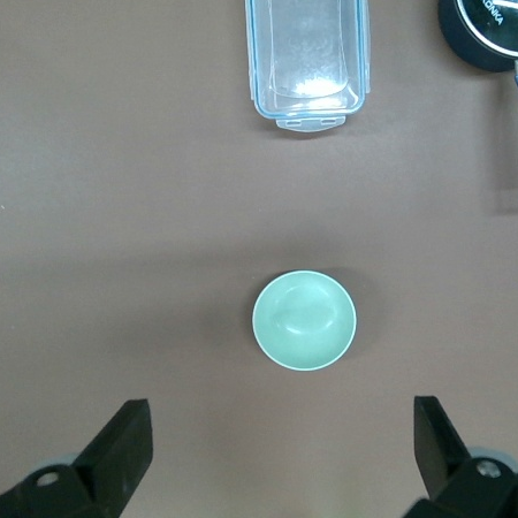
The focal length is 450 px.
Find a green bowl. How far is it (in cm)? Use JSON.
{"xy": [303, 311], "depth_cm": 62.4}
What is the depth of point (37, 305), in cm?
63.1
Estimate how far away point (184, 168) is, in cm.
60.2
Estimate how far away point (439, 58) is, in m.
0.578
